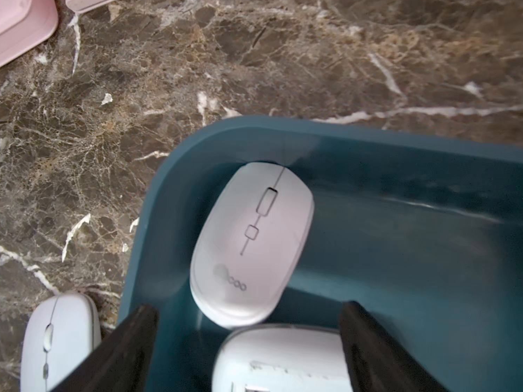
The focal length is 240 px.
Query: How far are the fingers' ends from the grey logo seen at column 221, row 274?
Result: About 0.038 meters
